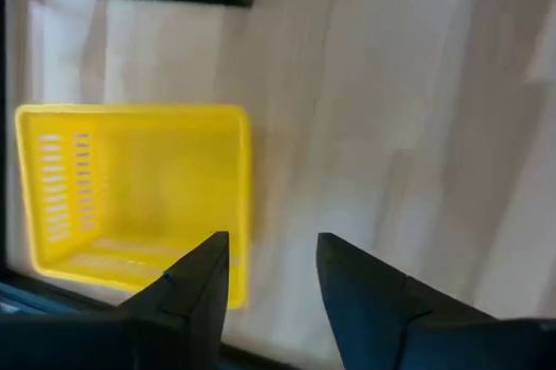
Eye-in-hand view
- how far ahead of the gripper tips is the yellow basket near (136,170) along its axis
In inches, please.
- Still 6.1 inches.
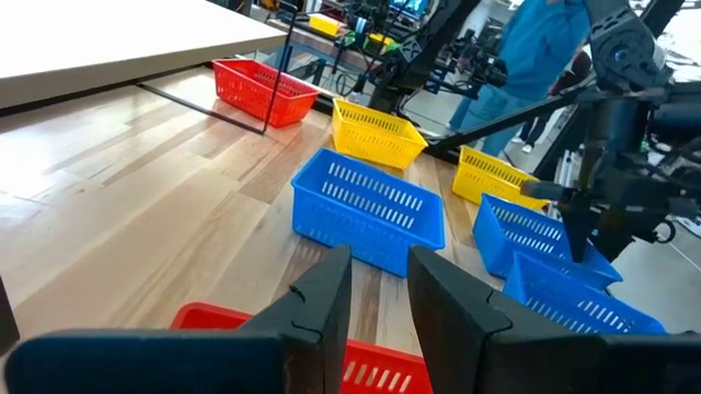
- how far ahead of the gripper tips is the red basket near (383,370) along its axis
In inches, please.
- Still 2.6 inches.
